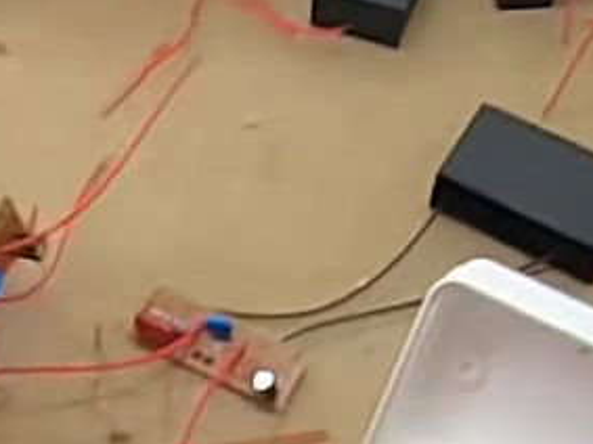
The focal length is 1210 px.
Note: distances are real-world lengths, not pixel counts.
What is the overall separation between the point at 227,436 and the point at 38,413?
0.05m

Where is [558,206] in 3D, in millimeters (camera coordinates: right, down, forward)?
(68, -4, 320)

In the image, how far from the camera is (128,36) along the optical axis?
36.8 centimetres

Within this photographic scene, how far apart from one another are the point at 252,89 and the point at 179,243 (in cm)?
5.7

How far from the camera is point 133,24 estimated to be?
37.0cm

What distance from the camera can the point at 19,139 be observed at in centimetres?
34.5

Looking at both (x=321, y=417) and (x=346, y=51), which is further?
(x=346, y=51)

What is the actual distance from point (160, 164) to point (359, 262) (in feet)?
0.20

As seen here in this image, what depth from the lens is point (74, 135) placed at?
347mm

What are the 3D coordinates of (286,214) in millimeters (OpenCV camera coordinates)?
(-3, -2, 336)

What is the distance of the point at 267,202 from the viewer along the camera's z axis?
0.34m

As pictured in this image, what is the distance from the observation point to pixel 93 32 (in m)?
0.37

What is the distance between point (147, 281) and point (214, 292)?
0.060 ft

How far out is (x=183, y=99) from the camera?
1.149 ft

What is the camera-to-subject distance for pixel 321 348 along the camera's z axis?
1.022 ft

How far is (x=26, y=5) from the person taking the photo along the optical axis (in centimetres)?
37.3

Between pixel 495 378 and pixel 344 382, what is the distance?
0.04 m

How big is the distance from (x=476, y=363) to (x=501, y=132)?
72mm

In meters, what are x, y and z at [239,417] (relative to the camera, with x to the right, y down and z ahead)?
(-0.014, 0.049, 0.303)

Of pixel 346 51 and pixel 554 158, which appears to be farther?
pixel 346 51
